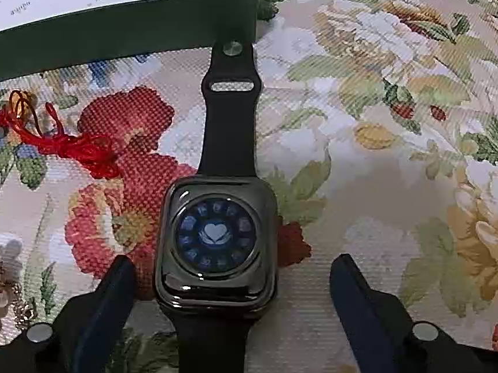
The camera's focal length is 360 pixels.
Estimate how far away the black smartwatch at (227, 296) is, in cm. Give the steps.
Physical size ≈ 3.6 cm
Edge pixels: (157, 296), (273, 296)
Size in the image = 273 - 157 = 116 px
Distance = focal length * physical size / size in the image = 360 * 3.6 / 116 = 11.2 cm
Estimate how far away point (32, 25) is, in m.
0.15
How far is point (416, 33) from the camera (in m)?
0.20
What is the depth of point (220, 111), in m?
0.16
